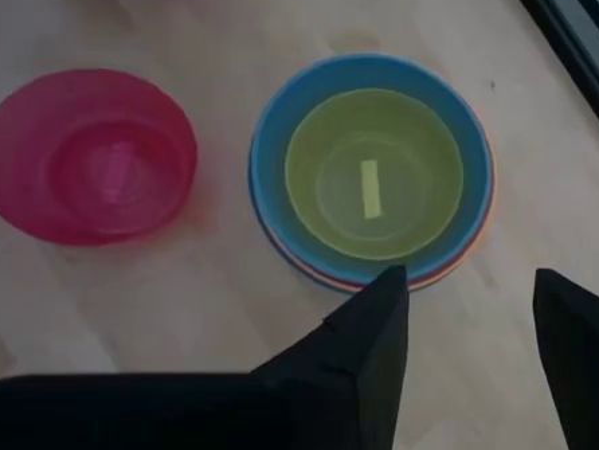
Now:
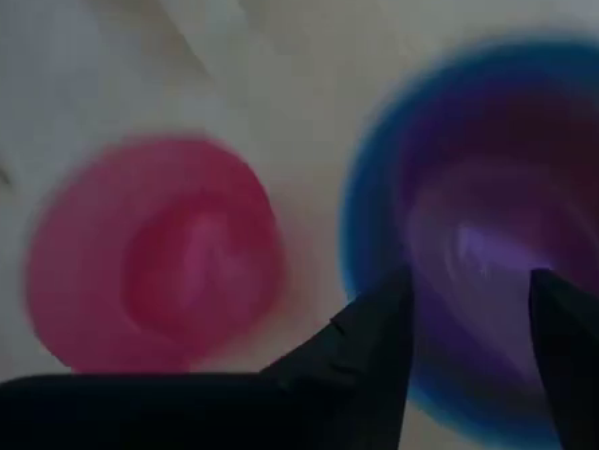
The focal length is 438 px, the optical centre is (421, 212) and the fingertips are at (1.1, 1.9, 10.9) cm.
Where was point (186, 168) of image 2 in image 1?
[114, 95]
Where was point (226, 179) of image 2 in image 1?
[150, 109]
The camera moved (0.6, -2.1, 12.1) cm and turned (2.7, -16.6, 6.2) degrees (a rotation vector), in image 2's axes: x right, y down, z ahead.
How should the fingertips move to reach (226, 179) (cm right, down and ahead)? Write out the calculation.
Match in image 1: (150, 109)
Lens distortion: small
Corrected for the turn = (150, 109) rotated by (-2.7, 16.6, -6.2) degrees = (297, 161)
Shift in x = 297 - 226 = 71 px
Pixels from centre = 297 - 421 = -124 px
Depth = (focal length · move right - pixels from centre · move ahead) / shift = (438 · 0.6 - (-124) · 12.1) / 71 = (262.8 - (-1500.4)) / 71 = 1763.2 / 71 = 24.8 cm
Right of the camera = (x - centre x) · depth / focal length = (226 - 421) · 24.8 / 438 = -11.0 cm
Down from the camera = (y - centre y) · depth / focal length = (179 - 212) · 24.8 / 438 = -1.9 cm
From the fingertips = (right, down, depth) - fingertips = (-11.0, -1.9, 24.8) - (1.1, 1.9, 10.9) = (-12.1, -3.8, 13.9) cm
Is that point where the fingertips would close? no
